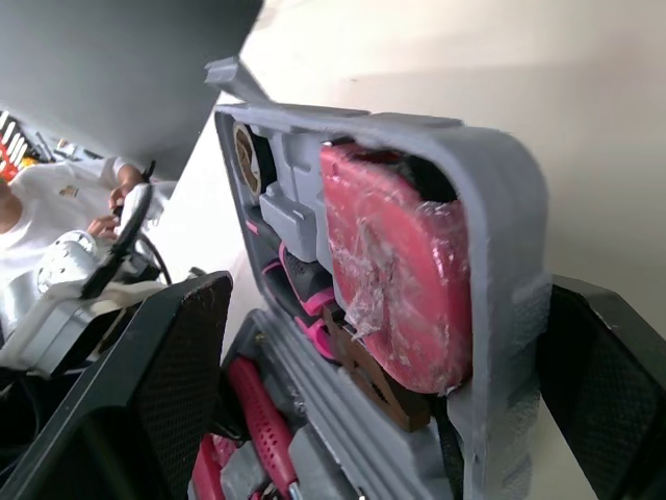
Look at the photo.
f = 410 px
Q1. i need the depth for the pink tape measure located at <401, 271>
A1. About 7.8 cm

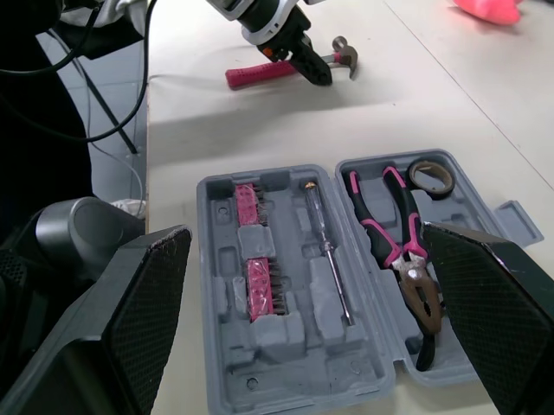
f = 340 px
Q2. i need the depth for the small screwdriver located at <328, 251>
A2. About 26.6 cm

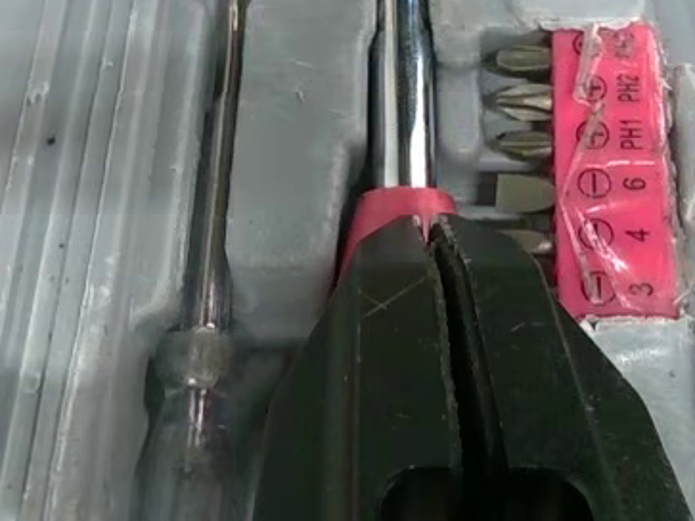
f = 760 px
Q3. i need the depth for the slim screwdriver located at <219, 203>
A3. About 11.0 cm

